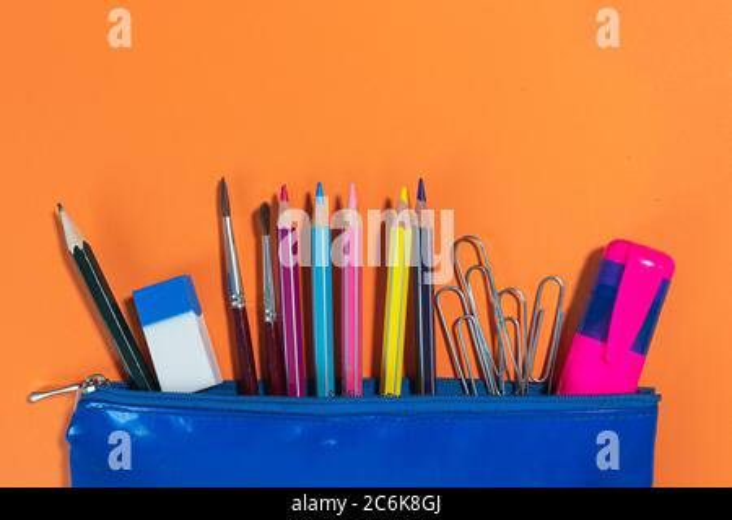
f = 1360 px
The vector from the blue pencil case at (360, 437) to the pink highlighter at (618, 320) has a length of 9.4 cm.
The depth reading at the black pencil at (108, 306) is 45.2 cm.
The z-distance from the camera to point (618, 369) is 45.3 cm.
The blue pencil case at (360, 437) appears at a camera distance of 44.9 cm.
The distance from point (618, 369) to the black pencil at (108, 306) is 17.1 cm.
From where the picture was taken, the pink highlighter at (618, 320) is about 44.8 cm away.
